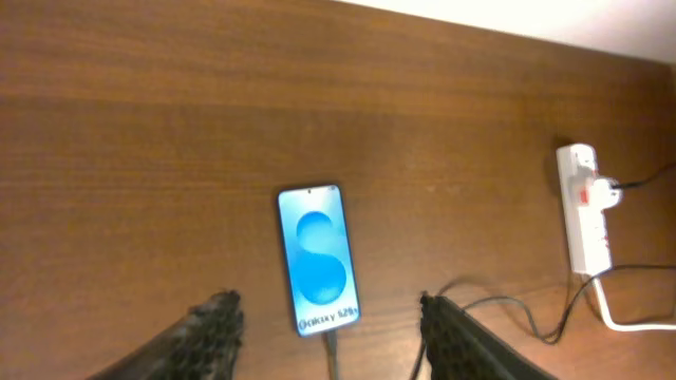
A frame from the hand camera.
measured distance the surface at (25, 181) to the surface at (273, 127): 229 mm
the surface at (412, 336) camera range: 422 mm
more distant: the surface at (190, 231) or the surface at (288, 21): the surface at (288, 21)
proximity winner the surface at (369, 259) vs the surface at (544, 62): the surface at (369, 259)
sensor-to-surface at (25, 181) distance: 298 mm
